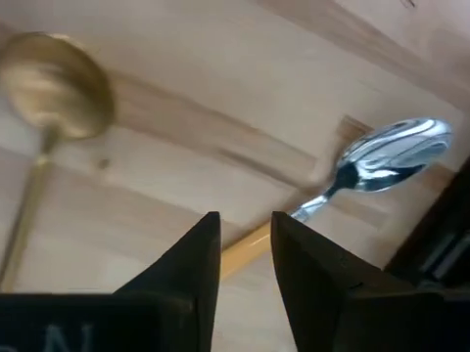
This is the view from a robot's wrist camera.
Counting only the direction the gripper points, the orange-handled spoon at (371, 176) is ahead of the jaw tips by 7.4 centimeters.
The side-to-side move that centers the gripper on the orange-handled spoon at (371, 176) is 7.4 centimeters to the right.
